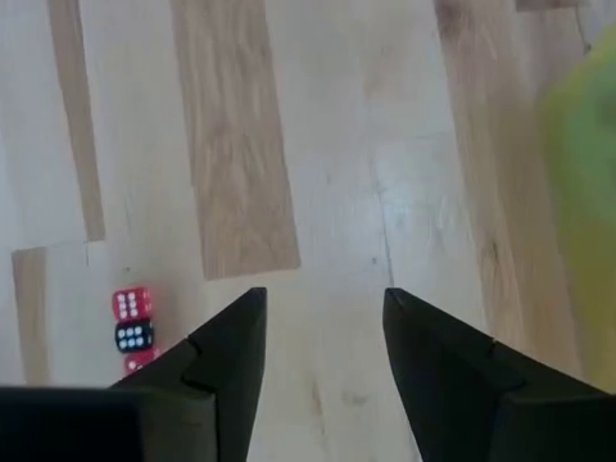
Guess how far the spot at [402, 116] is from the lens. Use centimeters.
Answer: Approximately 21.4 centimeters.
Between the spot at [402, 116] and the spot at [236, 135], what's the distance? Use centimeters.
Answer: approx 8.4 centimeters
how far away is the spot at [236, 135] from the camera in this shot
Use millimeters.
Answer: Looks like 205 millimeters.
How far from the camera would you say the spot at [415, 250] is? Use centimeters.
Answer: 20.9 centimeters from the camera.
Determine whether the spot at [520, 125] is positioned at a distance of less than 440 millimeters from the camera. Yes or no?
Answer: Yes.
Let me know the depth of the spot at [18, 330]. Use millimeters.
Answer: Maybe 187 millimeters.
